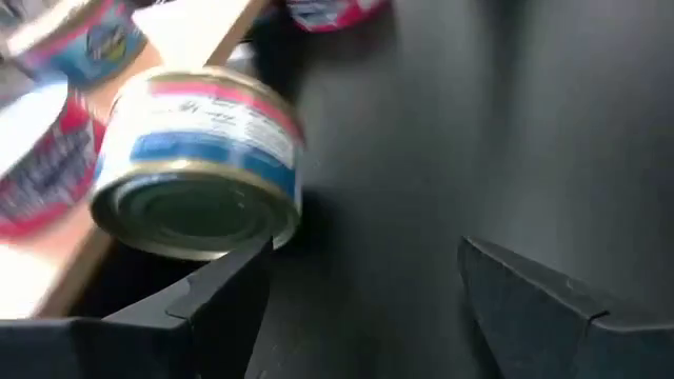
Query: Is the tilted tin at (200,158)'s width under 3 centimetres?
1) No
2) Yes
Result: 1)
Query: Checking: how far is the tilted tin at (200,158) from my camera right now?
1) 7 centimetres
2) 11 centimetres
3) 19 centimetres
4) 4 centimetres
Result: 2)
